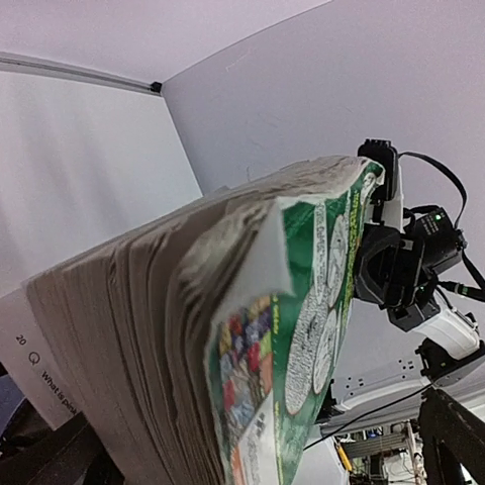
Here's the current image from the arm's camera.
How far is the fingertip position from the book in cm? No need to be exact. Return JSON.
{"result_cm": 5}
